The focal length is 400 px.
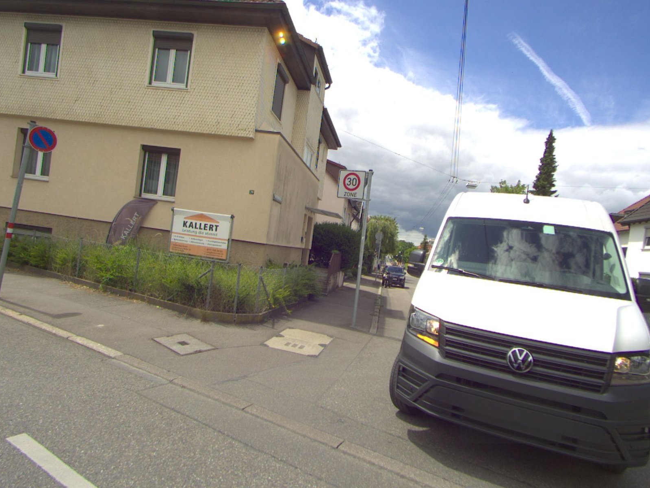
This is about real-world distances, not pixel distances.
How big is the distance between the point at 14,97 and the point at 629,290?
14675mm

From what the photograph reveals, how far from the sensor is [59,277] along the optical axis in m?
8.97

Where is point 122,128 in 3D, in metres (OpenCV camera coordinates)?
(-5.53, -3.02, 11.06)

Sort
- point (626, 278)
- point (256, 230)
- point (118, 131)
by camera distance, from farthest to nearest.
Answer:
1. point (118, 131)
2. point (256, 230)
3. point (626, 278)

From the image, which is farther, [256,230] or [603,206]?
[256,230]

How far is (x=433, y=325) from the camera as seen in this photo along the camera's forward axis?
11.6ft

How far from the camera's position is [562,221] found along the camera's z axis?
4.27 metres

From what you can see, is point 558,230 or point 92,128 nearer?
point 558,230

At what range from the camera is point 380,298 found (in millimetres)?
17419

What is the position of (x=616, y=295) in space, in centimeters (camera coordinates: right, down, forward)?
(256, 43, 350)

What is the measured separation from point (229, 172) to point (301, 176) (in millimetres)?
3277

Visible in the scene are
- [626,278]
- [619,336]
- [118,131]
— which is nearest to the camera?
[619,336]

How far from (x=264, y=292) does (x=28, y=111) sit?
916cm

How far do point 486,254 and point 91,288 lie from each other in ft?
25.2

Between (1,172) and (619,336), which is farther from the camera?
(1,172)

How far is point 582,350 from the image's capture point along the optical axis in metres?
2.91

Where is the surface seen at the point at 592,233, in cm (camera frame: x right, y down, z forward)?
(278, -10, 415)

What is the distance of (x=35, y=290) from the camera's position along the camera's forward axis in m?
7.80

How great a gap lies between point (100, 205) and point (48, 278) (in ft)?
8.94

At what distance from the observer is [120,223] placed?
10.8 m

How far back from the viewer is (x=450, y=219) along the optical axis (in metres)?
4.74

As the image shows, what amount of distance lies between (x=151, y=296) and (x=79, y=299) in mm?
1226

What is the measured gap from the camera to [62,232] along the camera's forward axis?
11.3 metres
